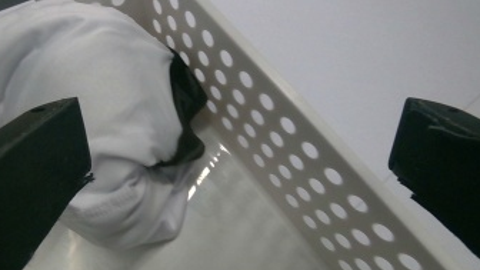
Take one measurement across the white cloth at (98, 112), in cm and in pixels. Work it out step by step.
Actual size ≈ 13.3 cm
Edge pixels: (19, 10), (182, 220)
Size in pixels = √((182 − 19)² + (220 − 10)²) = 266 px
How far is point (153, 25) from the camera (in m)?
0.198
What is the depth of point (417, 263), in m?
0.122
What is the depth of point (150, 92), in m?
0.143
